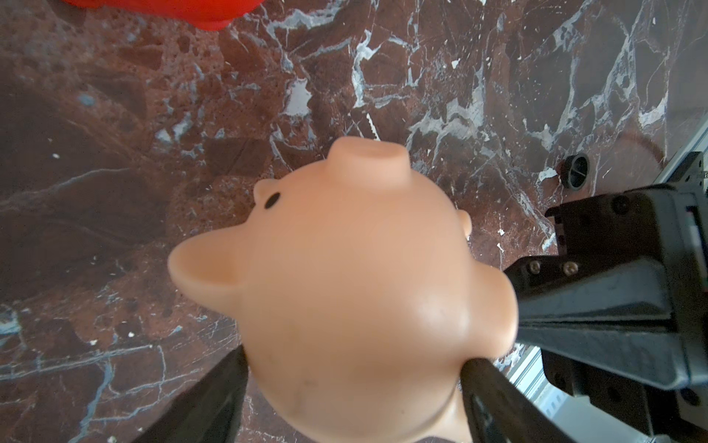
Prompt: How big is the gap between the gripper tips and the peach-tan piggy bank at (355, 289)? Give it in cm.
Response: about 4.1 cm

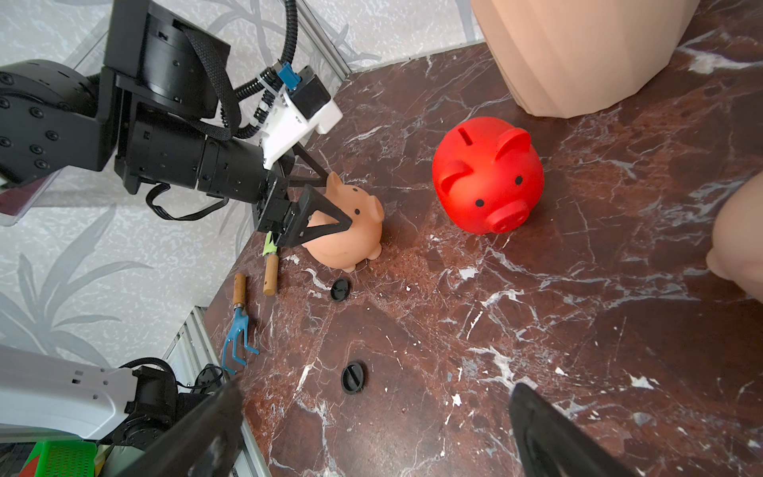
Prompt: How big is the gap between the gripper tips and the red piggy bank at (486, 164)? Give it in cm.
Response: about 21.1 cm

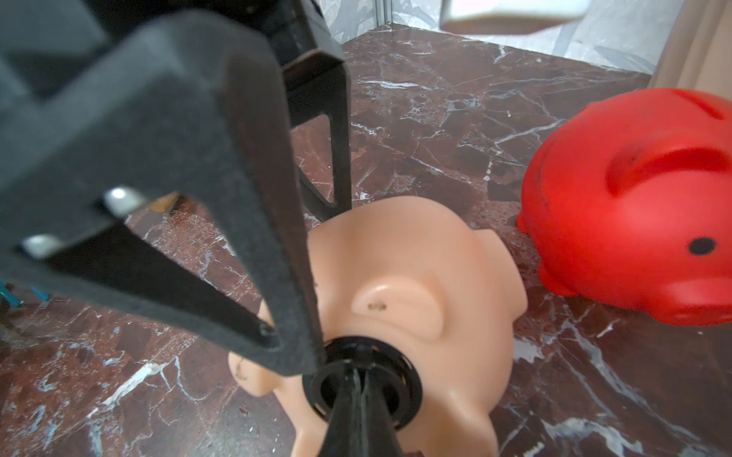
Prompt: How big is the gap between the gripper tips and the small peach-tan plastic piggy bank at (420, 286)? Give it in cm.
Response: about 4.2 cm

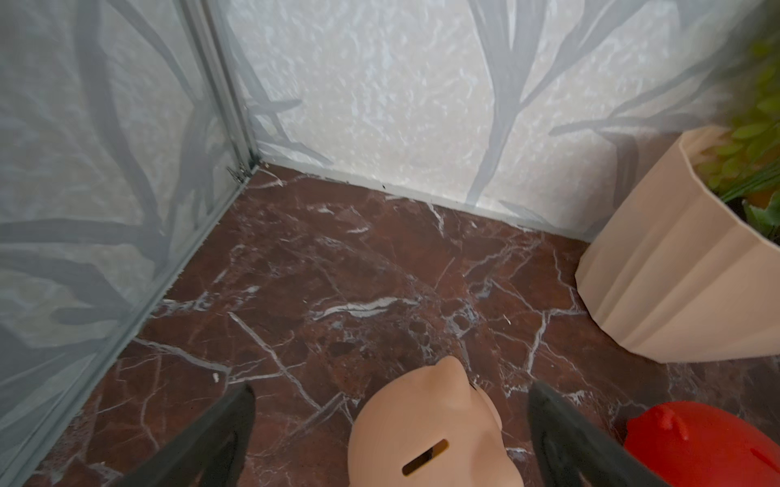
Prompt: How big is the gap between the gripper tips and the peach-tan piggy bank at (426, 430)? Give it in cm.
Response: about 10.5 cm

